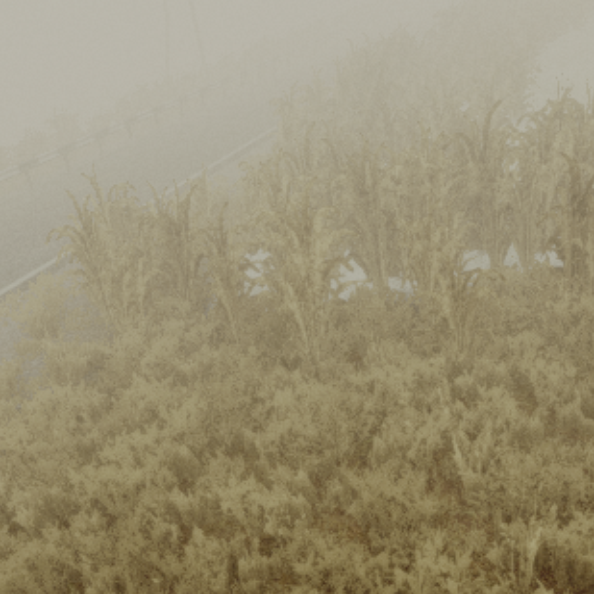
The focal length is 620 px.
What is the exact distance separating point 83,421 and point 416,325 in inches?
159

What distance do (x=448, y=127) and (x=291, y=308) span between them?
783 cm

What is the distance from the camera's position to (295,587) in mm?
3859

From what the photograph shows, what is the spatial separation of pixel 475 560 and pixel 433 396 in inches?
66.4

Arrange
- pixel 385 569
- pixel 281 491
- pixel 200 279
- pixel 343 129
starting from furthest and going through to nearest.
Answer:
pixel 343 129
pixel 200 279
pixel 281 491
pixel 385 569

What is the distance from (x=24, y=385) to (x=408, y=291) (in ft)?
17.1

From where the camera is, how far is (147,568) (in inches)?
162

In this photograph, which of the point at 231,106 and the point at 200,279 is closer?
the point at 200,279

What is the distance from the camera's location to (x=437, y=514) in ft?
14.4

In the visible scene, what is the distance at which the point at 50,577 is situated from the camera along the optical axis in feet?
13.7

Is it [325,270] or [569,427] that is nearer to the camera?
[569,427]

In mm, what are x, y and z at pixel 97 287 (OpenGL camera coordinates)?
(-2878, 133, -8553)

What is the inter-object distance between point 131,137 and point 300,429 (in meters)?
23.0

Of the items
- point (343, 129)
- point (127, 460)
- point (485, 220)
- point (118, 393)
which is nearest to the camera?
point (127, 460)

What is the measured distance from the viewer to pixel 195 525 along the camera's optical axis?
14.9 ft

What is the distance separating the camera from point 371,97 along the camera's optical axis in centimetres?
1625

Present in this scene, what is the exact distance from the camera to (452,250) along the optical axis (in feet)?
24.8

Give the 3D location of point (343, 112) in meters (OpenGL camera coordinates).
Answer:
(0.92, 4.21, -15.61)

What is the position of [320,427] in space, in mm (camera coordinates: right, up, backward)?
(176, -1135, -5275)

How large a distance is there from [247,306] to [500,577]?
4.63 meters

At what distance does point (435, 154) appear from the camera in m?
8.34

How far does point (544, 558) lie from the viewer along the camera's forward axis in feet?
13.8

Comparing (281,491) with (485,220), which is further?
(485,220)
